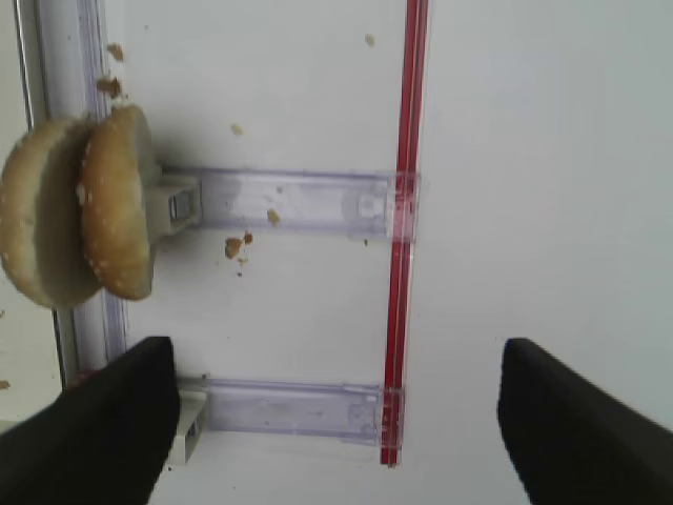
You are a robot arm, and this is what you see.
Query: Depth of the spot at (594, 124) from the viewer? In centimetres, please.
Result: ~26.2 cm
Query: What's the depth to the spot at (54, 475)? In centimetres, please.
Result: ~7.2 cm
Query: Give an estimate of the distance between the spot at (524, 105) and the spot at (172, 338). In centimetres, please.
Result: ~23.4 cm
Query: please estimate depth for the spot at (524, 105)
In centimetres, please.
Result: ~26.1 cm
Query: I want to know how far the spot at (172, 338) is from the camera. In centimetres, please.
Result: ~30.5 cm
